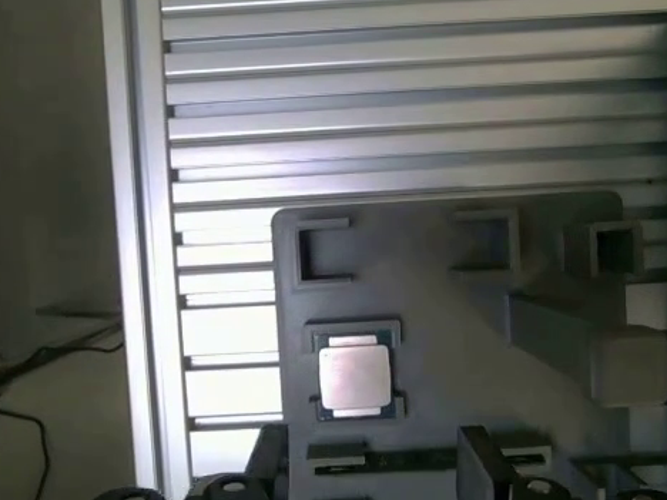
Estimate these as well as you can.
In this picture, how far from the camera is the spot at pixel (x=49, y=202) in cm? Say it as you would aloud.
Answer: One hundred seventeen centimetres.
Estimate how far from the lens the cpu at pixel (x=355, y=375) is. Report lengths in cm. Say it as you would aloud.
Answer: Thirty-three centimetres.
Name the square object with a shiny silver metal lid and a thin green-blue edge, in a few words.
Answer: A computer processor (CPU)
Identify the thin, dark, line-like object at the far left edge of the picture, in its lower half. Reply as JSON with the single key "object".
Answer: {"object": "cable"}
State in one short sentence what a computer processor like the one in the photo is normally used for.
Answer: It carries out a computer's instructions and calculations.
Range to the spot at pixel (x=285, y=378) in cm? Say it as you would aloud.
Answer: Thirty-five centimetres.
